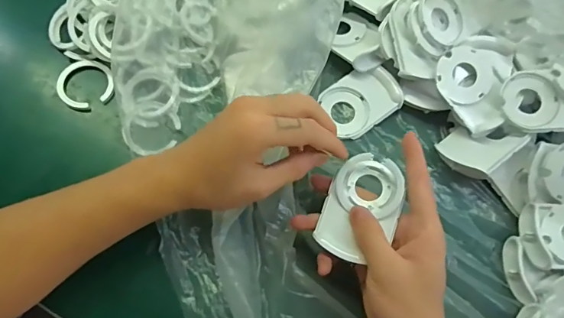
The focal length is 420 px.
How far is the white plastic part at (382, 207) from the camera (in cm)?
32.4
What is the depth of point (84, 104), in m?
0.40
